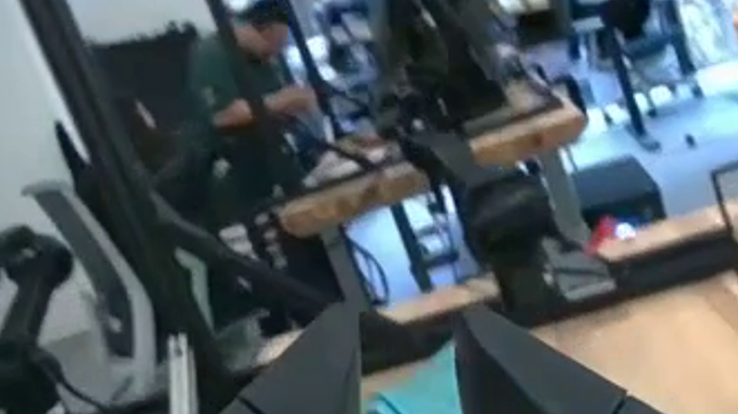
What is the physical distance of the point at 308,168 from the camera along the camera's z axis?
213.5 cm

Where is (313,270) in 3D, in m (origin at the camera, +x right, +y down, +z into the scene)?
(-0.140, 0.158, 1.814)

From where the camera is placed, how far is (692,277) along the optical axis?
28.31 inches

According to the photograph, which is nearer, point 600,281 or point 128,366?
point 600,281

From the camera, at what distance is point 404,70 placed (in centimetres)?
56.6

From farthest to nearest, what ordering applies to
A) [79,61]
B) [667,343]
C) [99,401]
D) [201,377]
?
1. [99,401]
2. [201,377]
3. [79,61]
4. [667,343]

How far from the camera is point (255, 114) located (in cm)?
215.9

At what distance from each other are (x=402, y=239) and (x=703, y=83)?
2996 millimetres

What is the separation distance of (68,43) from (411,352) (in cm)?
47.3

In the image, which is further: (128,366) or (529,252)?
(128,366)

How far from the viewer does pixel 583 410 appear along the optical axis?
7.3 cm

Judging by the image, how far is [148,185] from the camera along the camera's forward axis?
77.6cm

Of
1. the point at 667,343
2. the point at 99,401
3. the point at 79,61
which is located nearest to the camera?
the point at 667,343

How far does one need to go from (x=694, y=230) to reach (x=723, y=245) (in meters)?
0.061

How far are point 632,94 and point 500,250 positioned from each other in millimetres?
3593

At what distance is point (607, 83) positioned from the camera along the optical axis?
4064 millimetres

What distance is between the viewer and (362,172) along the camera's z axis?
1865mm

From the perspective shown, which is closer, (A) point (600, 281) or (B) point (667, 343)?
(B) point (667, 343)

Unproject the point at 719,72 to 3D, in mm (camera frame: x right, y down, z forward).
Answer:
(1980, -764, 4121)

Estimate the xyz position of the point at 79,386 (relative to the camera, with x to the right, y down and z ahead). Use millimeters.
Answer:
(-355, 220, 879)

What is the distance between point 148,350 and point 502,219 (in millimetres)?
438

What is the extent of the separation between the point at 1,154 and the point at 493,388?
4283 mm

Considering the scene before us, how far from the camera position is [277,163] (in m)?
2.132
